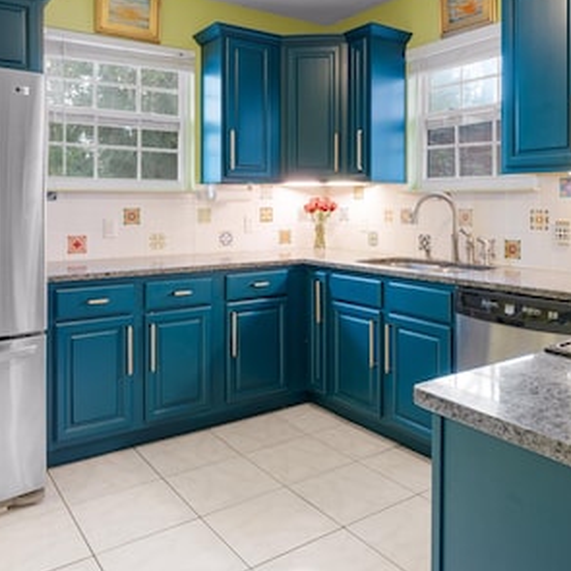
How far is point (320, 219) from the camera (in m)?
4.062
